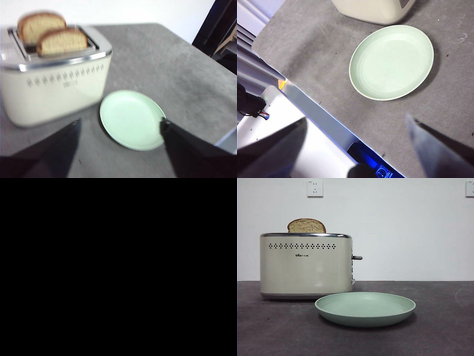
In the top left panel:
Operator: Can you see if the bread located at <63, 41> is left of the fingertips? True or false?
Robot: true
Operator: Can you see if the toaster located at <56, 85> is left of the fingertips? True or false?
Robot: true
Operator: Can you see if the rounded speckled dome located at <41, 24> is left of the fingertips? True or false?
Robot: true
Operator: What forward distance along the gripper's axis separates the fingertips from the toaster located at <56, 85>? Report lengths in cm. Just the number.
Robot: 22.3
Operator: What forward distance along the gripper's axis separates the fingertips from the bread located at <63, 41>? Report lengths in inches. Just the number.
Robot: 9.2
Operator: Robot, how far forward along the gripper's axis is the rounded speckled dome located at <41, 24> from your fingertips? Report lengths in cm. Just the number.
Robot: 26.9
